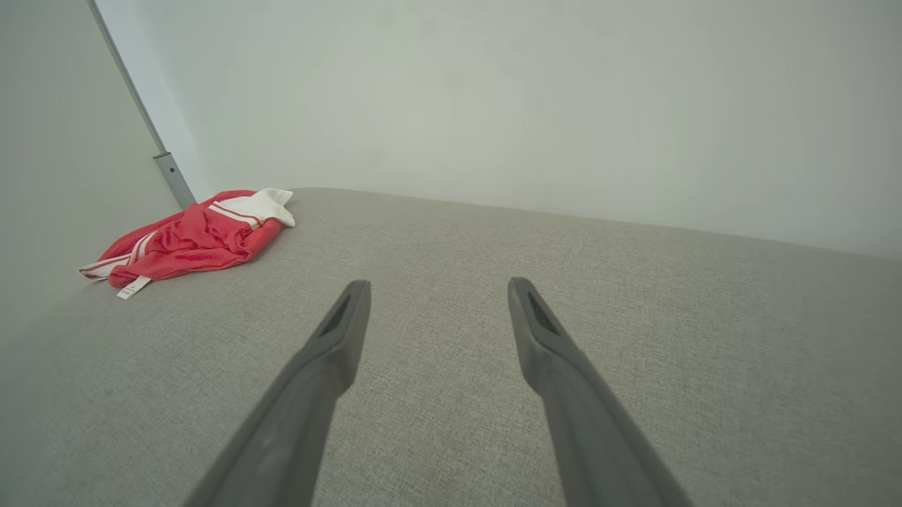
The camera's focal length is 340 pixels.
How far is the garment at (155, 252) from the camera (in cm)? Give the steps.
Physical size ≈ 27.2 cm
Edge pixels: (83, 277), (285, 210)
Apparent size = √((285 - 83)² + (277 - 210)²) = 213 px
Depth = focal length · physical size / apparent size = 340 · 27.2 / 213 = 43.4 cm
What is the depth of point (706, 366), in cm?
20.4
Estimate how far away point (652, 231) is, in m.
0.35
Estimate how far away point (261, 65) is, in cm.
70.6
